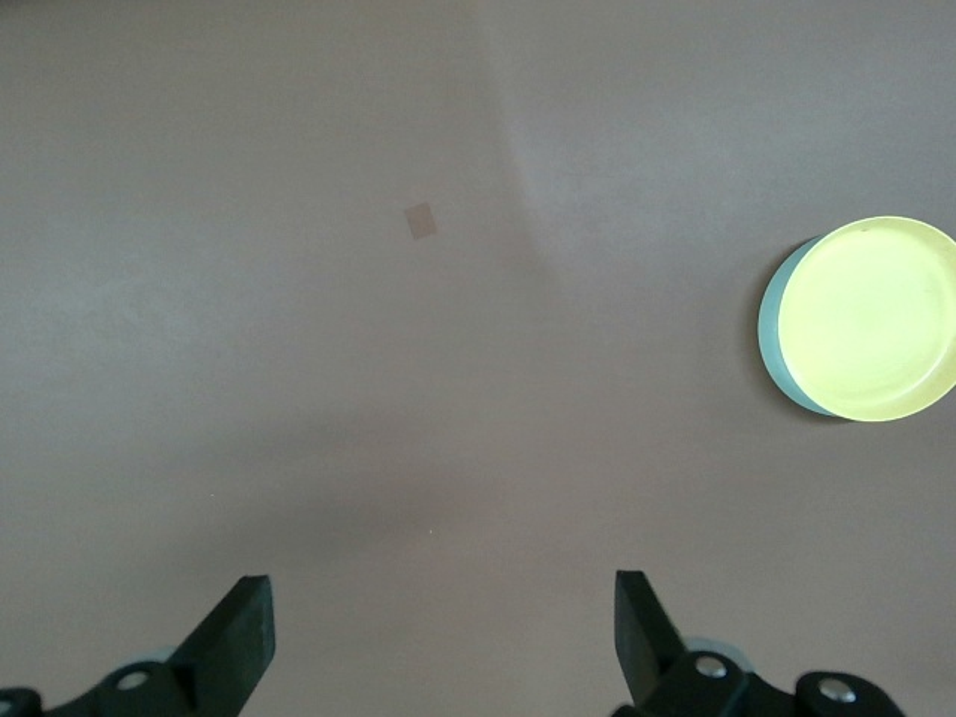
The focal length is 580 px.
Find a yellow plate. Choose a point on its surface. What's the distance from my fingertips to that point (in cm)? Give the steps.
Where the fingertips would meet: at (446, 583), depth ~ 16.4 cm
Yellow plate: at (868, 305), depth ~ 53.9 cm
Ahead = object depth - fingertip depth = 53.9 - 16.4 = 37.5 cm
Right of the fingertips ~ 37.3 cm
Down from the fingertips ~ -11.8 cm
Total distance = sqrt(ahead**2 + right**2 + down**2) = sqrt(37.5**2 + 37.3**2 + (-11.8)**2) = 54.2 cm
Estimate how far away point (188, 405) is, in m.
0.57
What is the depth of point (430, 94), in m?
0.53
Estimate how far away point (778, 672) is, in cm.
59.6
